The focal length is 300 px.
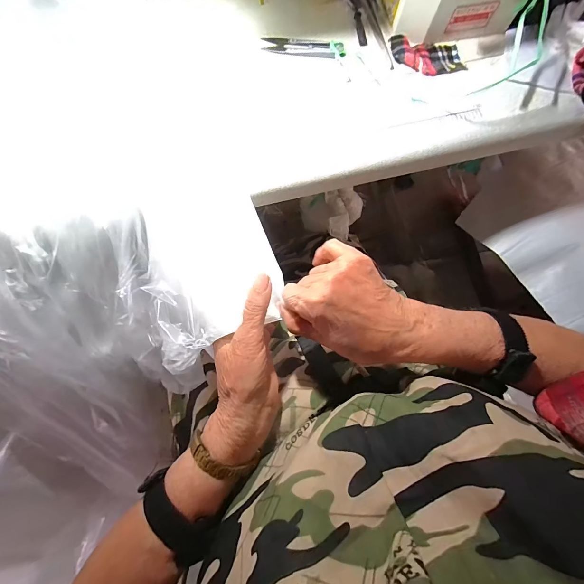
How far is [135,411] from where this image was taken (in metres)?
0.430

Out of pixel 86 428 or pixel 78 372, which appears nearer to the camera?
pixel 78 372

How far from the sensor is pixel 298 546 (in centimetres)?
17.3

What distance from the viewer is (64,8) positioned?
287 millimetres

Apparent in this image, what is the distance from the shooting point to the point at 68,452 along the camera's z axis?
44.4cm

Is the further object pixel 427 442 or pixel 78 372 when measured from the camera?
pixel 78 372

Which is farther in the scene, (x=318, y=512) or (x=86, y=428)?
(x=86, y=428)

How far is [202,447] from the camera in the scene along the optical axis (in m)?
0.235

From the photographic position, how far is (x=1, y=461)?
40.7cm

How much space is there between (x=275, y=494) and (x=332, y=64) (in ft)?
1.429

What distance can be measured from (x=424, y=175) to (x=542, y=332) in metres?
0.904

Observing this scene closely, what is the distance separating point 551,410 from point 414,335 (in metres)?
0.130

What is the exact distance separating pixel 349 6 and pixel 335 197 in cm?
23.6

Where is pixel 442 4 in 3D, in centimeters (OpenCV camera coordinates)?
(16.2, -31.1, 31.9)

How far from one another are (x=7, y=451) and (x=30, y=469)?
50 mm

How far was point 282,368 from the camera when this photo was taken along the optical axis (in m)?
0.342

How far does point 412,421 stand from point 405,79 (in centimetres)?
37.0

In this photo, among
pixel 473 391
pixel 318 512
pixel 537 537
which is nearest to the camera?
pixel 537 537

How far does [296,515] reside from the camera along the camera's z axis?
185 mm

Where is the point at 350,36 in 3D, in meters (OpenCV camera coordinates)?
(0.072, -0.312, 0.361)

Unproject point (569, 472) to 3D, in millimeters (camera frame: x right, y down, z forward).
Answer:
(153, 99, 163)

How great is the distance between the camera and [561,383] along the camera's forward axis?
0.251 metres

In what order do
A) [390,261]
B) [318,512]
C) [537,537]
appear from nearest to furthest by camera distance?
[537,537]
[318,512]
[390,261]
